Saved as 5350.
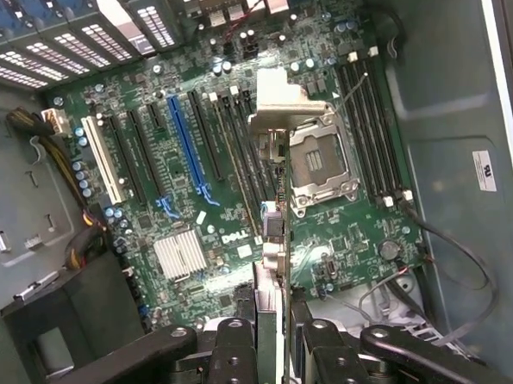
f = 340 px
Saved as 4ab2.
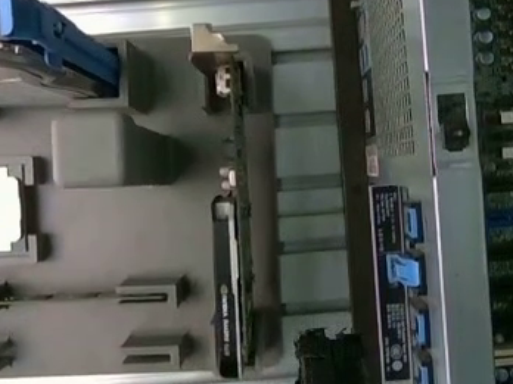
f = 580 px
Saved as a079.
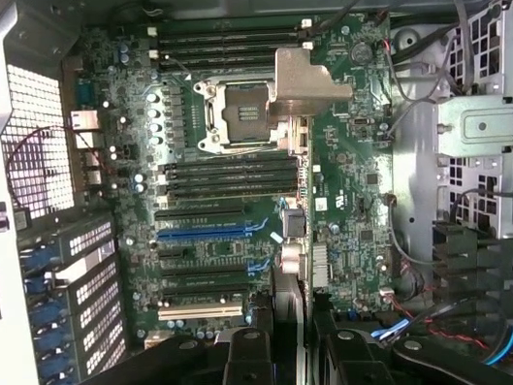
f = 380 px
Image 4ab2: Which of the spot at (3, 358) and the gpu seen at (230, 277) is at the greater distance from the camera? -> The spot at (3, 358)
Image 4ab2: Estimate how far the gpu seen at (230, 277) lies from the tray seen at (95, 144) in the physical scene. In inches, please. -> 4 in
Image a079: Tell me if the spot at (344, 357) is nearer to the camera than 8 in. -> Yep
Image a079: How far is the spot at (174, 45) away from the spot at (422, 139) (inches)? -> 11 in
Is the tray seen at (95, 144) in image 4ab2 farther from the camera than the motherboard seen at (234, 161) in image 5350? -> Nope
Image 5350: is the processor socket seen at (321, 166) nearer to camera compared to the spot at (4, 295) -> Nope
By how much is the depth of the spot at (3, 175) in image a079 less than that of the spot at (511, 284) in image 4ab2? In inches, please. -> 4 in
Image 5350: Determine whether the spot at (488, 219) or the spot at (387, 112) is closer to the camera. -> The spot at (488, 219)
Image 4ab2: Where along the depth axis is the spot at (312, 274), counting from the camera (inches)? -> 14 in
